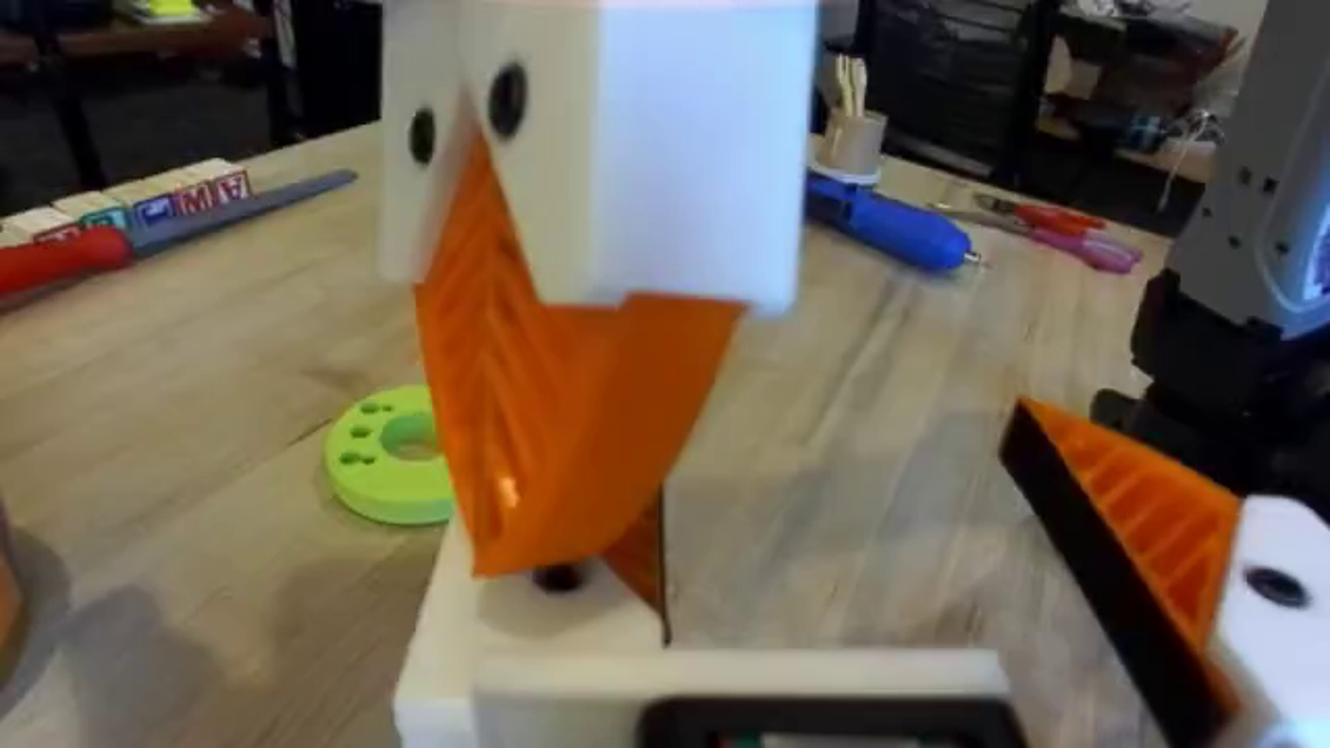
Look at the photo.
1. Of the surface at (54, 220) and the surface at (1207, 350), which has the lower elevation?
the surface at (54, 220)
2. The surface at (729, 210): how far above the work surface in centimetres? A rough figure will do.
approximately 25cm
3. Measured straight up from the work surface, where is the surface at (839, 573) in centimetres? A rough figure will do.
approximately 0cm
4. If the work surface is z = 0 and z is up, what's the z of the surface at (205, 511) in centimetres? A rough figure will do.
approximately 0cm
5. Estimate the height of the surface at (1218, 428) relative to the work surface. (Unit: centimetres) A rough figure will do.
approximately 8cm
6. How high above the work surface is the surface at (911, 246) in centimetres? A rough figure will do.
approximately 2cm
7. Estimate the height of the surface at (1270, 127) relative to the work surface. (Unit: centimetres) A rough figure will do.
approximately 22cm
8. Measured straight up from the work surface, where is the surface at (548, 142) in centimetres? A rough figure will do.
approximately 25cm
